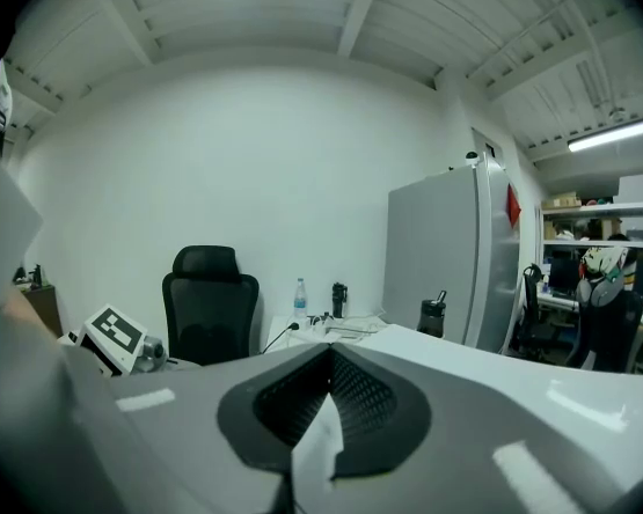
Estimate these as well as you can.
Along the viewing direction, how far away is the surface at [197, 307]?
Looks like 31.1 inches.
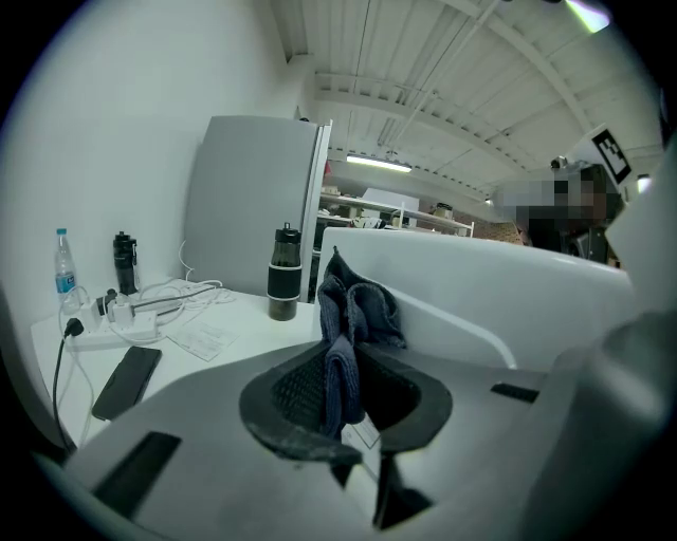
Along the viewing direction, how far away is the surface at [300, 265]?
Looks like 17.6 inches.
